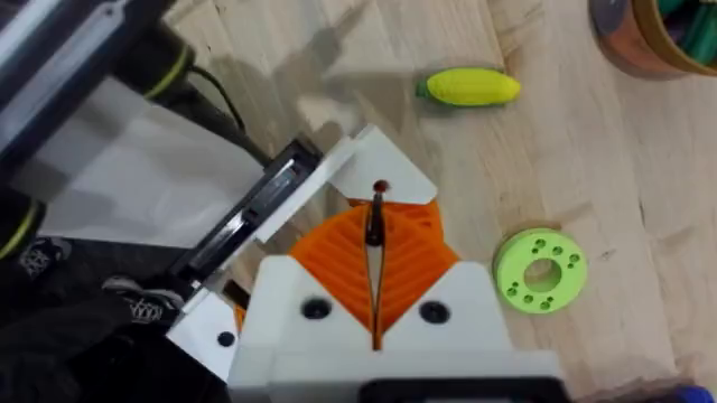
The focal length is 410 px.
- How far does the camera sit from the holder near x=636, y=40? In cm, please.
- Looks like 29.3 cm.
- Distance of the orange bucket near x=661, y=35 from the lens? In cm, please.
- It's 26.6 cm away.
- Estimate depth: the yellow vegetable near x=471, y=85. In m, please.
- 0.343 m.
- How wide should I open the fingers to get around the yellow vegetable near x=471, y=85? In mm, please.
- 33 mm or so.
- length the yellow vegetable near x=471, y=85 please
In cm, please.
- Around 9.0 cm, longest side.
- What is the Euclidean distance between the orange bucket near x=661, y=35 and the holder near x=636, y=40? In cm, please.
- Around 2.7 cm, point to point.
